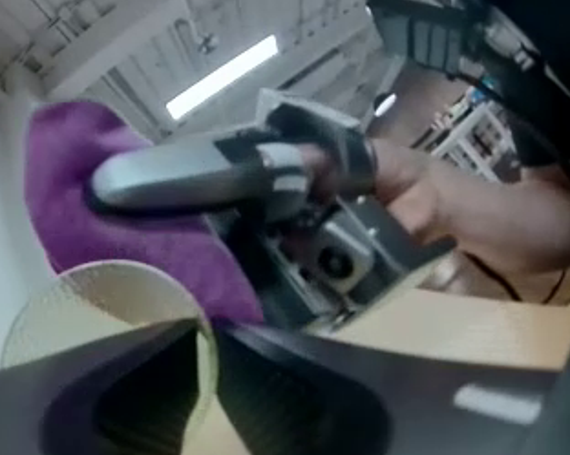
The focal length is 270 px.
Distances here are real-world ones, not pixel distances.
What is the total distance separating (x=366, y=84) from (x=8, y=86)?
15.516 ft

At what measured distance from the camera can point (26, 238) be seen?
2.680ft

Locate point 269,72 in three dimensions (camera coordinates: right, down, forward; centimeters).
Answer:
(-10.3, -192.2, 315.2)

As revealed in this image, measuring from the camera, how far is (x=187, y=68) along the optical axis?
2.234 m

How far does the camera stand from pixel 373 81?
430.4 cm

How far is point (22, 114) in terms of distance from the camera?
91.6 centimetres

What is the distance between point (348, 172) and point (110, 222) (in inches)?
4.29

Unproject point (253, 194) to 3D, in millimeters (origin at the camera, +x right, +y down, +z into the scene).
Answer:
(-13, -14, 117)

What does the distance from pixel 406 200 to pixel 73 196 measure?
16.3 centimetres

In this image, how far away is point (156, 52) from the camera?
180.6cm

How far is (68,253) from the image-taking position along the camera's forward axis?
8.4 centimetres

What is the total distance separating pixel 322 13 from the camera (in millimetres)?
2890

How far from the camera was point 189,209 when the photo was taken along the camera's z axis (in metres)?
0.102

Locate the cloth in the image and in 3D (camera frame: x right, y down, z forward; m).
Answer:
(77,205), at (-0.079, -0.007, 0.086)

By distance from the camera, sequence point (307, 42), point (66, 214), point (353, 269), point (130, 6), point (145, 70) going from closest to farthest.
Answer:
point (66, 214)
point (353, 269)
point (130, 6)
point (145, 70)
point (307, 42)

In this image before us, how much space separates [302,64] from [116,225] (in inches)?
145.30

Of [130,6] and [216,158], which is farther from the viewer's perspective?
[130,6]

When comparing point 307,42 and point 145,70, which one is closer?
point 145,70
